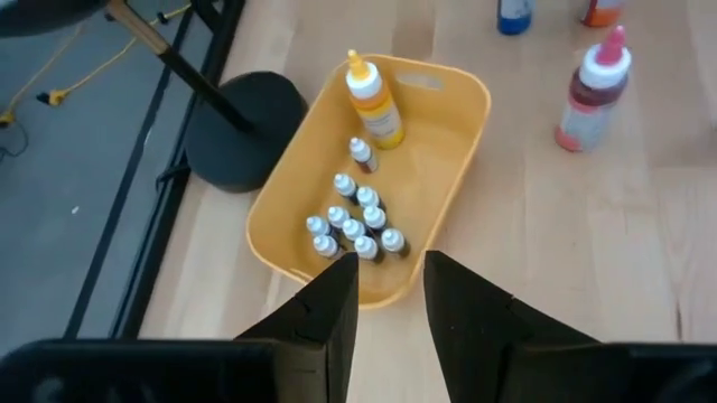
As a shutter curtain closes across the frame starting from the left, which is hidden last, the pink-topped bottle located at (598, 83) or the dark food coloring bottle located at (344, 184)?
the pink-topped bottle
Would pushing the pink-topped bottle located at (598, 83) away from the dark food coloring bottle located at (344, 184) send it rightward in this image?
yes
